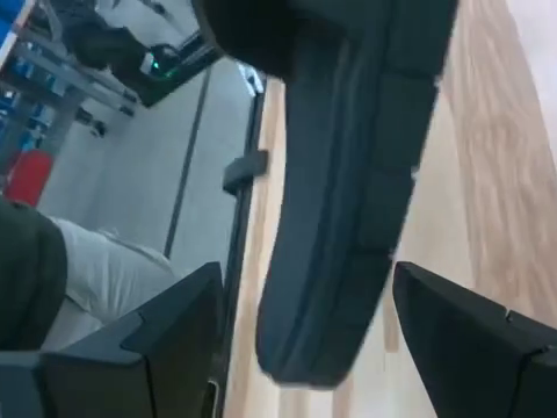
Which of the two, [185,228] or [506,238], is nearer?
[506,238]

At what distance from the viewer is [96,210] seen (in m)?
2.875

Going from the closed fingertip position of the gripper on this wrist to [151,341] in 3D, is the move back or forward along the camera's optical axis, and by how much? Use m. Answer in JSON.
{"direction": "back", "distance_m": 0.048}

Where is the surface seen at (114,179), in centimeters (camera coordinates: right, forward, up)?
(-126.7, 288.8, 22.8)

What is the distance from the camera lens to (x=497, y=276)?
19.9cm

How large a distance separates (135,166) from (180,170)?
0.656 meters

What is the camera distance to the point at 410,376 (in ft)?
0.682

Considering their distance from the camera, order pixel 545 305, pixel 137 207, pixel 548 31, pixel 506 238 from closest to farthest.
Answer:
1. pixel 545 305
2. pixel 506 238
3. pixel 548 31
4. pixel 137 207

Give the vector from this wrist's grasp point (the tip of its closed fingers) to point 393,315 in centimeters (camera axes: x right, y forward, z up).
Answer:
(6.0, 11.8, -4.5)

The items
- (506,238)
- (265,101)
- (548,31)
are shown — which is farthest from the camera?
(265,101)

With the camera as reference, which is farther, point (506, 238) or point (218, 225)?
point (218, 225)

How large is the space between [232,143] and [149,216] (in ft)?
2.405

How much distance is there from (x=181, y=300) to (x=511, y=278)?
182mm

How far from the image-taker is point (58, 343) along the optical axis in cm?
63.0

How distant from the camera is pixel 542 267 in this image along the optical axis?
18.7 centimetres

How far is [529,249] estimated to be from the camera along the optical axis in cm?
19.4

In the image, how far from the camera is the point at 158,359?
61 mm

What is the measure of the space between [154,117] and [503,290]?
9.548 ft

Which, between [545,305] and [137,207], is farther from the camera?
[137,207]

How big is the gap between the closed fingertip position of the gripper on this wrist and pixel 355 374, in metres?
0.149

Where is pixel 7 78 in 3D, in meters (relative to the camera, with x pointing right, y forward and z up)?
(-2.061, 2.816, 0.993)

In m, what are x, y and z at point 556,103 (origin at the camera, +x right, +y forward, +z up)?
(0.155, 0.212, 0.059)

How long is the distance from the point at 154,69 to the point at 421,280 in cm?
58.7

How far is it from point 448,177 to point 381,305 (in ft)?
0.298

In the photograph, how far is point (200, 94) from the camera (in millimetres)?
2464

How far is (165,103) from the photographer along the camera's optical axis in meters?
2.793

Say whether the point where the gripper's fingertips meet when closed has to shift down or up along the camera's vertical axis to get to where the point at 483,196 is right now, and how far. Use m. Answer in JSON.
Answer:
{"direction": "up", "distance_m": 0.026}
